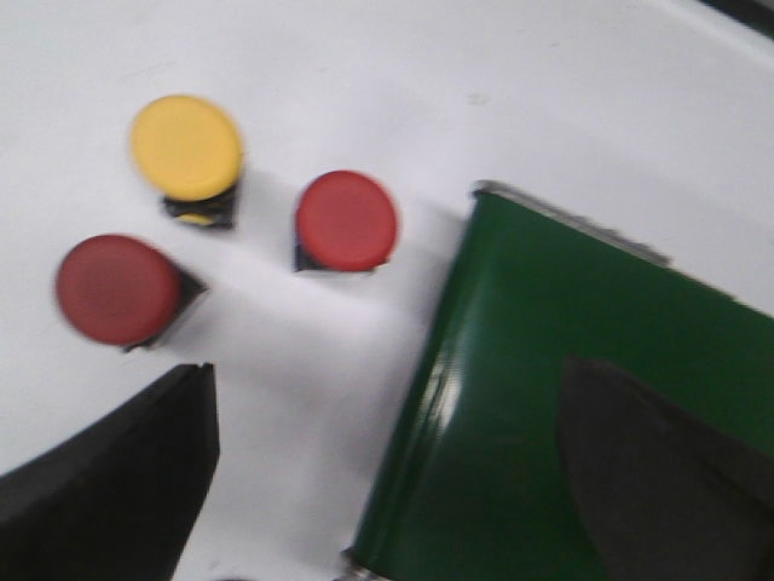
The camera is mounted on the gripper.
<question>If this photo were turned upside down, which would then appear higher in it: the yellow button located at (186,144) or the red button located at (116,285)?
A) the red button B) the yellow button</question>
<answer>A</answer>
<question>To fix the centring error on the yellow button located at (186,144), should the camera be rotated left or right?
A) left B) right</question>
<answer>A</answer>
